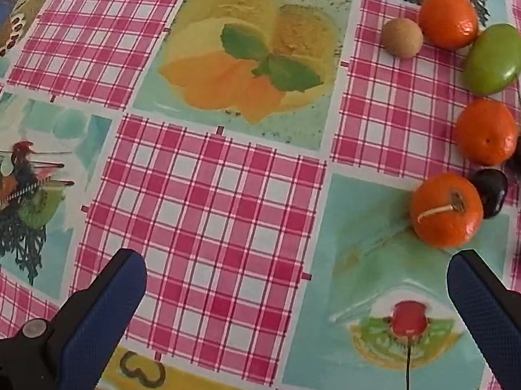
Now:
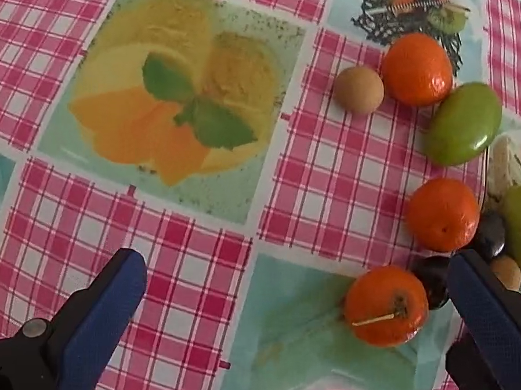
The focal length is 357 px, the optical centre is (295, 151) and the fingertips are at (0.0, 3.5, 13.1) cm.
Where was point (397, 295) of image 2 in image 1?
[453, 191]
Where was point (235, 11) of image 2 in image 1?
out of view
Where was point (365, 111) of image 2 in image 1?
[409, 54]
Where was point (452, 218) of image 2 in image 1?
[493, 130]
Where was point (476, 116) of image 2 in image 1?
[503, 49]
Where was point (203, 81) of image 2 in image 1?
[273, 42]
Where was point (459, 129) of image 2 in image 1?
[491, 62]
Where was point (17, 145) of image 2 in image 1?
[112, 106]
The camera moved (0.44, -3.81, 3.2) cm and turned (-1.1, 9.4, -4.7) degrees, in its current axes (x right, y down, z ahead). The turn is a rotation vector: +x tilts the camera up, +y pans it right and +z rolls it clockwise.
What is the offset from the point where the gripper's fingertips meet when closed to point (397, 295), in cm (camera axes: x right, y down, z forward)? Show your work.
Match in image 1: (453, 191)
Lens distortion: too large to triangulate
Estimated depth: about 13.3 cm
Right of the camera: about 4.2 cm
Down from the camera: about 5.9 cm
From the fingertips = (right, down, depth) - fingertips = (4.2, 5.9, 13.3) - (0.0, 3.5, 13.1) = (4.2, 2.4, 0.2) cm
Is that point where the fingertips would close? no
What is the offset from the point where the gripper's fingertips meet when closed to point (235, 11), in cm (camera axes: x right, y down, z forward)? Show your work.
Match in image 1: out of view, so can't triangulate
Estimated depth: about 18.8 cm
Right of the camera: about -3.4 cm
Down from the camera: about -7.9 cm
From the fingertips = (right, down, depth) - fingertips = (-3.4, -7.9, 18.8) - (0.0, 3.5, 13.1) = (-3.4, -11.4, 5.7) cm
Is that point where the fingertips would close? no
